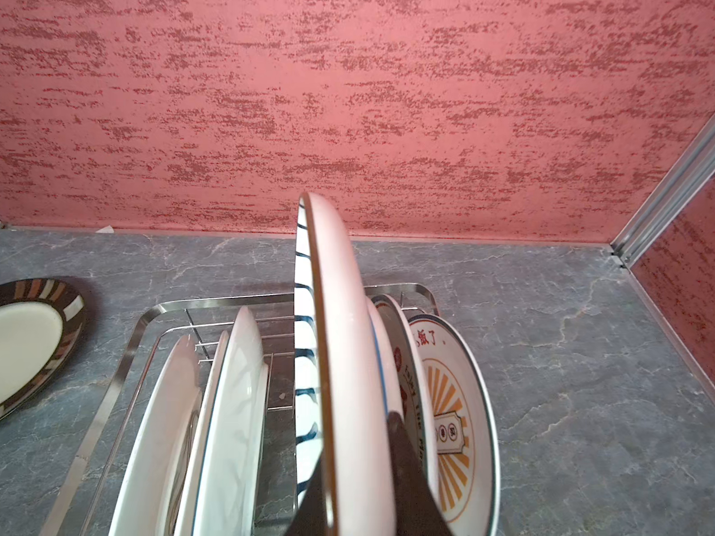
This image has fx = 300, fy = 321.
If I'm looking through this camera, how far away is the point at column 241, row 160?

47.1cm

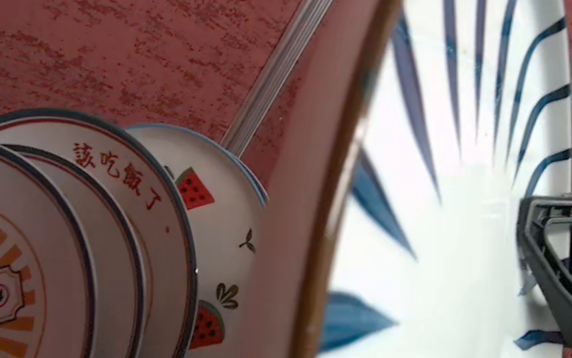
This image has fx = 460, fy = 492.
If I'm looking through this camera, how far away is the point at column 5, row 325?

24.4cm

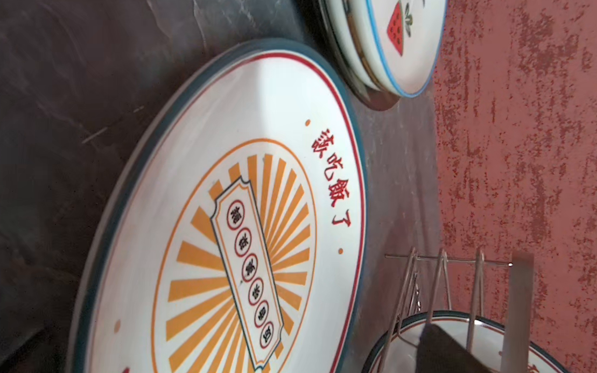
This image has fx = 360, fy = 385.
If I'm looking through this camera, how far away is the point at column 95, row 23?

9.7cm

